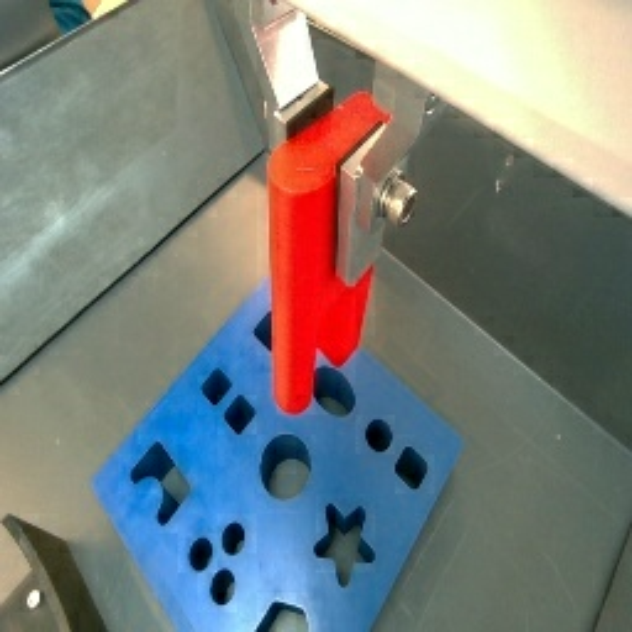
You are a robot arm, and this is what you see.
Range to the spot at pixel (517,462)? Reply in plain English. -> Seen from the camera, the spot at pixel (517,462) lies at a depth of 37 cm.
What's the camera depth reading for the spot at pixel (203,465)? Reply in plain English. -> The spot at pixel (203,465) has a depth from the camera of 33 cm.
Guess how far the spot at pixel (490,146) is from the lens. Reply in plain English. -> The camera sees the spot at pixel (490,146) at a depth of 34 cm.
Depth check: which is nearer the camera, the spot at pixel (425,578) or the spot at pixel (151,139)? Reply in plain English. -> Comparing the spot at pixel (425,578) and the spot at pixel (151,139), the smaller distance from the camera belongs to the spot at pixel (425,578).
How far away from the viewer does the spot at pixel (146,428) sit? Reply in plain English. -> The depth of the spot at pixel (146,428) is 35 cm.
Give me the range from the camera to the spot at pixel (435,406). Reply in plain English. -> The image puts the spot at pixel (435,406) at a depth of 40 cm.
